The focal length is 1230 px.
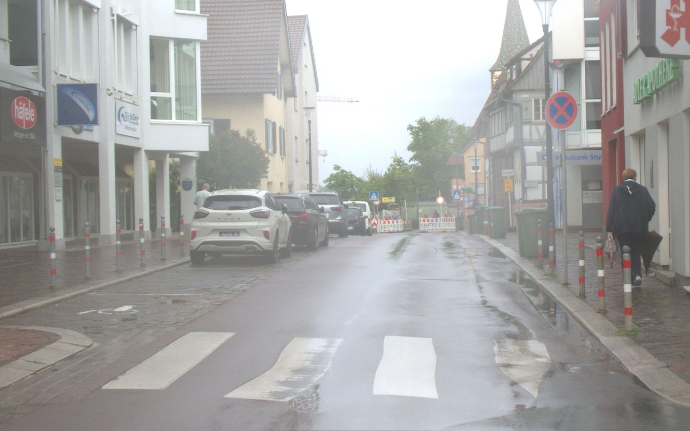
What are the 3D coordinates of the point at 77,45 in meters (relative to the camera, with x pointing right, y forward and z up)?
(-6.73, 31.25, 4.19)

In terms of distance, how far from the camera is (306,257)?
2739 cm

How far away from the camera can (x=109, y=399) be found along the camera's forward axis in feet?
29.8

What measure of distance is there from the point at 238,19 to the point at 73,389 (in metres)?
50.5

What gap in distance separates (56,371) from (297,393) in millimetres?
2383

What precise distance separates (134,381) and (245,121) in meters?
46.7

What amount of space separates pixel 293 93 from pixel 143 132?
26717 mm

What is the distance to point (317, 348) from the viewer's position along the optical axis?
39.6 ft

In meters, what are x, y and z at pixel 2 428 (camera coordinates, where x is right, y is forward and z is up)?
(-2.20, 7.95, -1.40)

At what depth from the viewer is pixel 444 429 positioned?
8.00 m

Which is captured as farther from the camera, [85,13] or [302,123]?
[302,123]

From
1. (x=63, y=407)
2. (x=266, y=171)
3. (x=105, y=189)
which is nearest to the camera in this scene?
(x=63, y=407)

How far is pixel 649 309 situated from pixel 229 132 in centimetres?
3458

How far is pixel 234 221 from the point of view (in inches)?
970

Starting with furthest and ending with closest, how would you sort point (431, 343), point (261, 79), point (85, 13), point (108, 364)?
point (261, 79), point (85, 13), point (431, 343), point (108, 364)

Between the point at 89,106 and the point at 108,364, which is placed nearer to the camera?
the point at 108,364

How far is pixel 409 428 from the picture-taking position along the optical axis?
7974 mm

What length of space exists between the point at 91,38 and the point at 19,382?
78.5 feet

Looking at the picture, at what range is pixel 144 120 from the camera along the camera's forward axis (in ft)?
121

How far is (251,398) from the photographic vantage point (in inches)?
358

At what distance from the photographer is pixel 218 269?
23.7 metres

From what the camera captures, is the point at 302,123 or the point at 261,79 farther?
the point at 302,123

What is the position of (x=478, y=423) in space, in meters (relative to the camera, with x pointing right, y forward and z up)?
(0.91, 8.26, -1.42)
